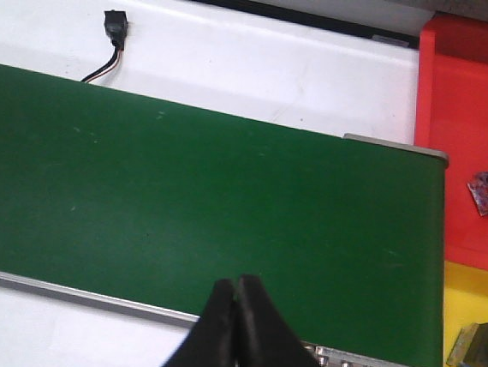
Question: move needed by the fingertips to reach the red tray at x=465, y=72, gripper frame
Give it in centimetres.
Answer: right by 22.7 centimetres / up by 3.7 centimetres / forward by 35.0 centimetres

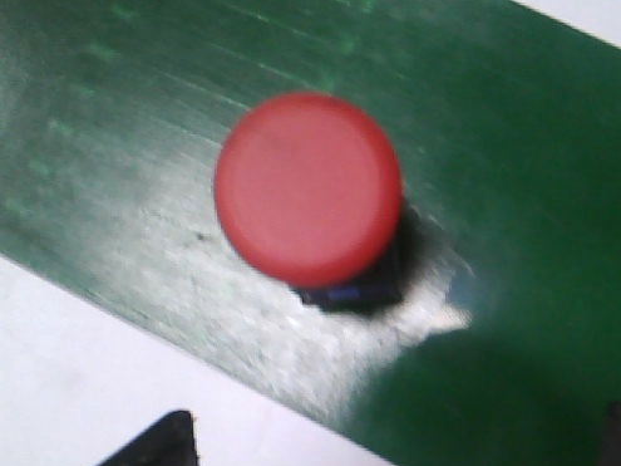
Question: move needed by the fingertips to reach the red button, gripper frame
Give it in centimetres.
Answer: left by 2.0 centimetres / up by 4.9 centimetres / forward by 1.8 centimetres

